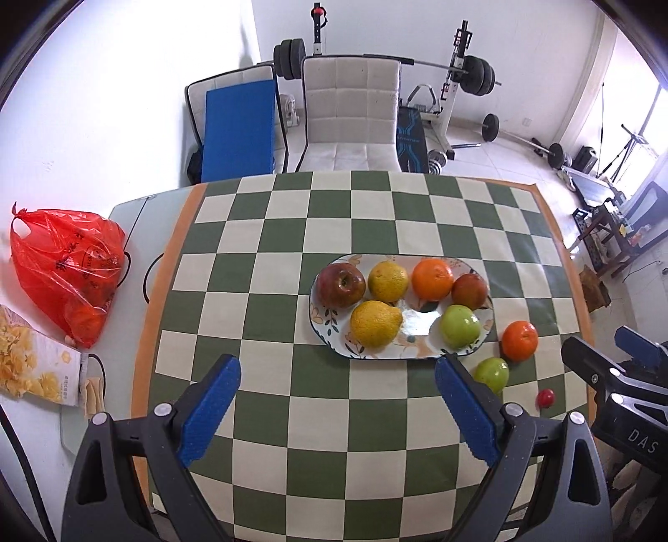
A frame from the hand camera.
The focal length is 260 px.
Input: open gripper how much for the brownish-red fruit near column 342, row 284? Answer in cm.
Output: A grasp on the brownish-red fruit near column 342, row 284 requires a jaw opening of about 6.2 cm.
Input: In the actual world, the patterned plate near column 418, row 337 is how far from the green apple near column 460, row 326? Answer in cm.
Output: The segment joining the patterned plate near column 418, row 337 and the green apple near column 460, row 326 has a length of 6.4 cm.
